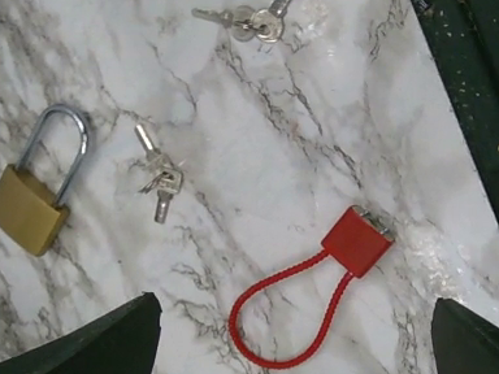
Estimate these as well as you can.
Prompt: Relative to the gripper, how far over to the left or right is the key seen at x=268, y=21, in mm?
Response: left: 22 mm

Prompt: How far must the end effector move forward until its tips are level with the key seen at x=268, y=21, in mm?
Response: 218 mm

